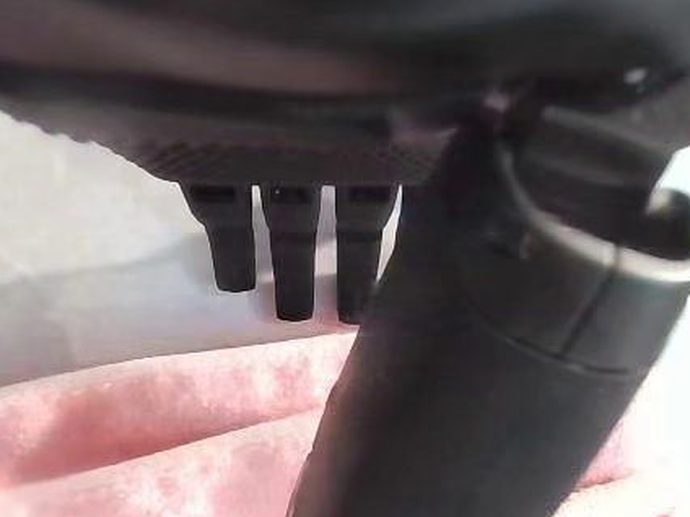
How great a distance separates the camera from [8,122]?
180 mm

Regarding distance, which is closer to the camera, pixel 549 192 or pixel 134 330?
pixel 549 192

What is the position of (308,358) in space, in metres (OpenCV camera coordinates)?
(-0.012, 0.034, 0.165)

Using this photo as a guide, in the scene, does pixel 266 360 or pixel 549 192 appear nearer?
pixel 549 192

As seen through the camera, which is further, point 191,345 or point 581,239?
point 191,345

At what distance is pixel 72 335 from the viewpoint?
0.185 meters

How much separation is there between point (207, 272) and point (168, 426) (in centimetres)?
6.0

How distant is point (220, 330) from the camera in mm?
193

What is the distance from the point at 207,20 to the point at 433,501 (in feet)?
0.192

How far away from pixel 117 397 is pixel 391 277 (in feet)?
0.455

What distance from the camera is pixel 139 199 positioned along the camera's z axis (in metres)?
0.188

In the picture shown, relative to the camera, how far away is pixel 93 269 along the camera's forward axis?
0.186 metres

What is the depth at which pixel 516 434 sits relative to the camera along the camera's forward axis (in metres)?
0.053

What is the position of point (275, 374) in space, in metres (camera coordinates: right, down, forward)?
(-0.023, 0.040, 0.162)

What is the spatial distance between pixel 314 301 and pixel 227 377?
0.160ft

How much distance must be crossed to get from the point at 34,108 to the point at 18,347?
15.6 centimetres

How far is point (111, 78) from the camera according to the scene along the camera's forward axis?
0.056m

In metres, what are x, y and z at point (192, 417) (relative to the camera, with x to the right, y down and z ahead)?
(-0.052, 0.054, 0.161)

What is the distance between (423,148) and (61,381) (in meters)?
0.159

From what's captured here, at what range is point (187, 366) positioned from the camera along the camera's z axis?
6.35 inches

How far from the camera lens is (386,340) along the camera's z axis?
6.0 centimetres
